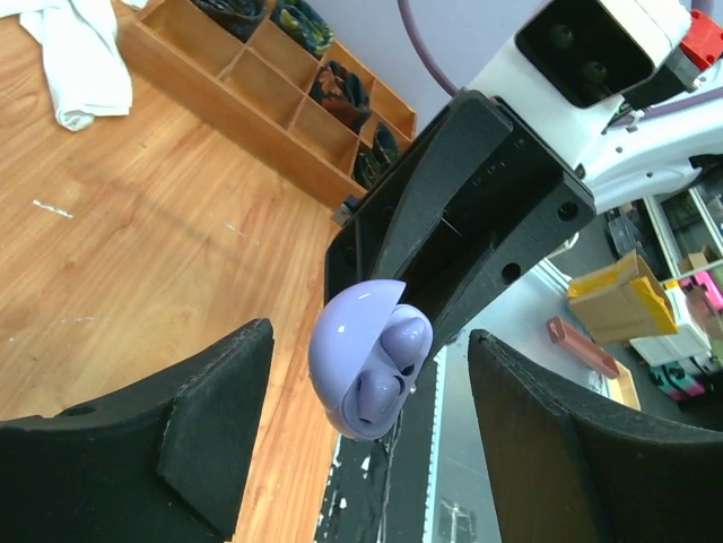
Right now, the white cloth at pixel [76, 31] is 0.43 m from the gripper tips.
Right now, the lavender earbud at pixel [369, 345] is 0.02 m from the gripper tips.
